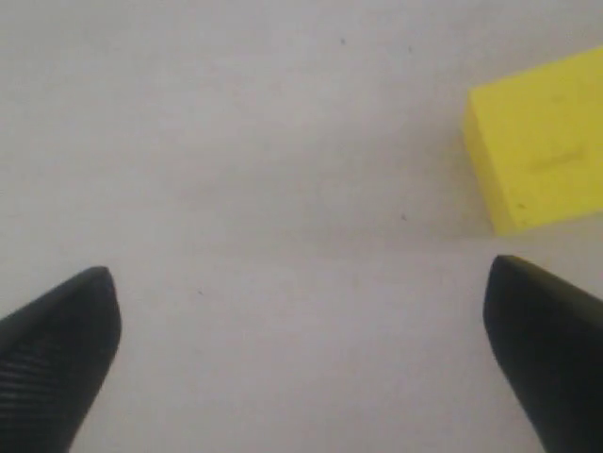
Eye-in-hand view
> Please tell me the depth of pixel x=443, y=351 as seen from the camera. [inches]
9.1 in
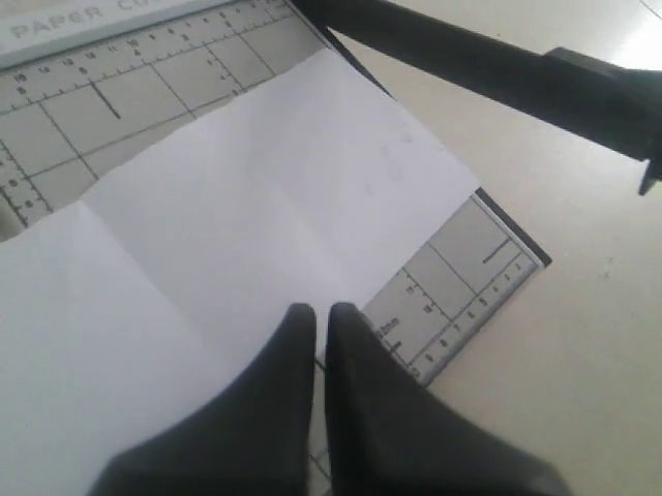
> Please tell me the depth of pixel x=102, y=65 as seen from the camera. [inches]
8.7 in
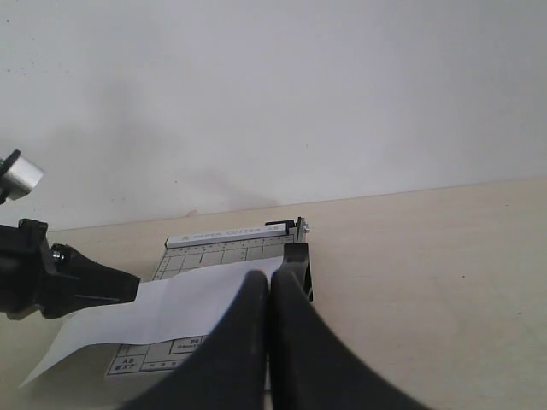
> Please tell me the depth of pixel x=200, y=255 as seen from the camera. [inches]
21.3 in
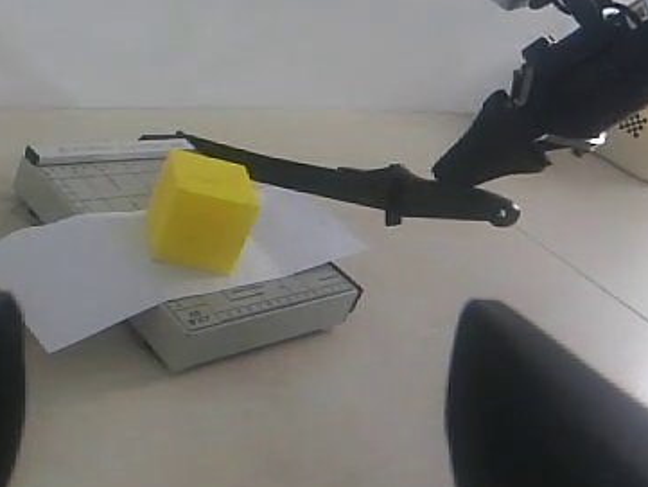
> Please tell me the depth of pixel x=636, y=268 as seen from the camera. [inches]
41.7 in
